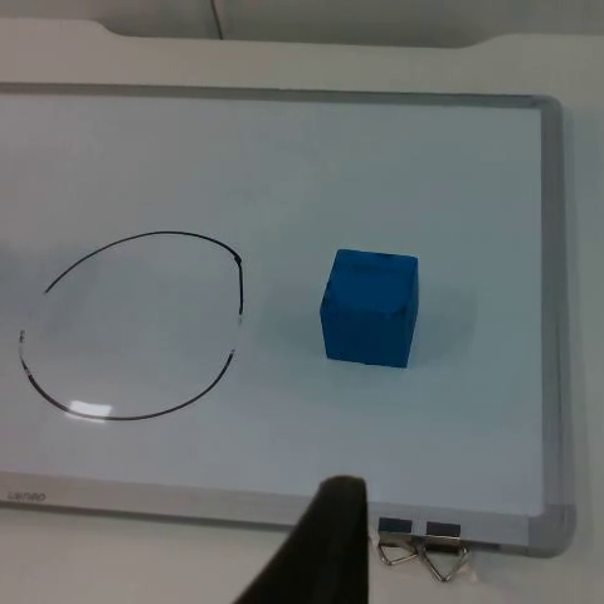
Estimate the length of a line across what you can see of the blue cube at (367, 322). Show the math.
Actual span ≈ 6.6 cm
Edges: (363, 362), (375, 254)
Apparent span = √((375 − 363)² + (362 − 254)²) = 109 px
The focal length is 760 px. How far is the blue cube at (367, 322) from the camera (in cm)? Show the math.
Distance = focal length × actual span ÷ apparent span = 760 × 6.6 ÷ 109 = 46.0 cm
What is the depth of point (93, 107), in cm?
65.7
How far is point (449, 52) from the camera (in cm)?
69.9
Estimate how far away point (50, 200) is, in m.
0.58
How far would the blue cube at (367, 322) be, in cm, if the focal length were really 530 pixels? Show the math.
Distance = focal length × actual span ÷ apparent span = 530 × 6.6 ÷ 109 = 32.1 cm
